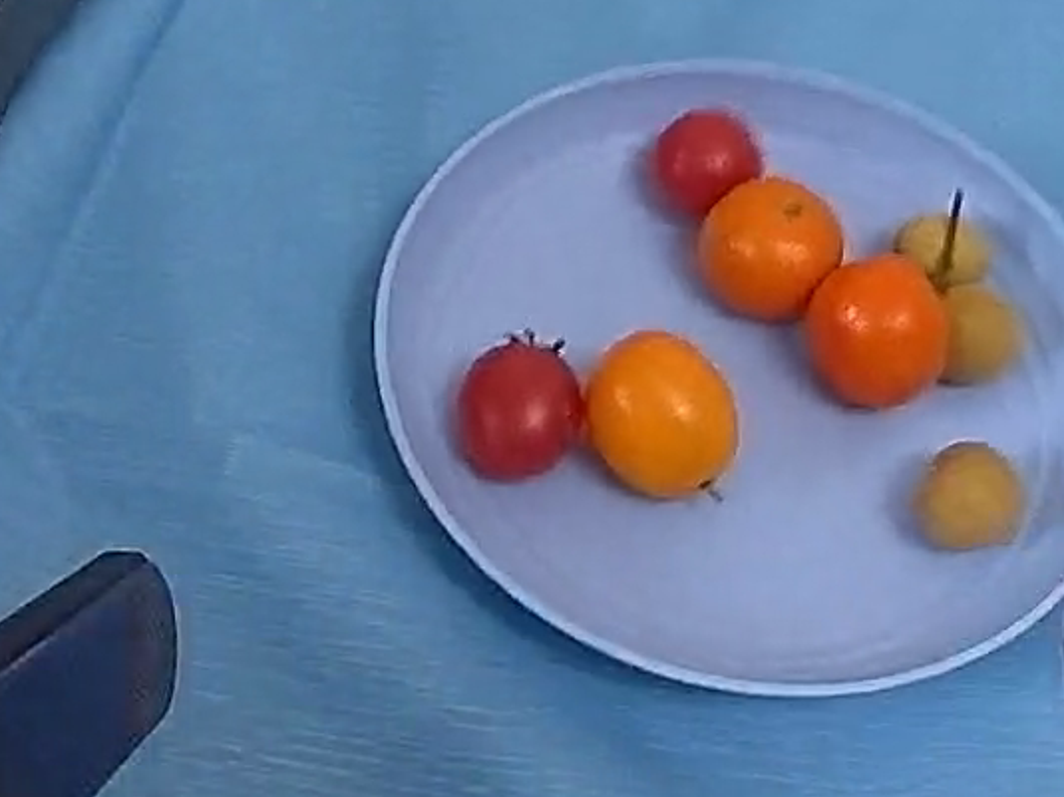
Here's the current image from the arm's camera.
**Question:** What would you say the width of the red fruit at <522, 400> is?
**Answer:** 3.2 centimetres

**Question:** distance from camera to the red fruit at <522, 400>?
**Answer:** 34.4 centimetres

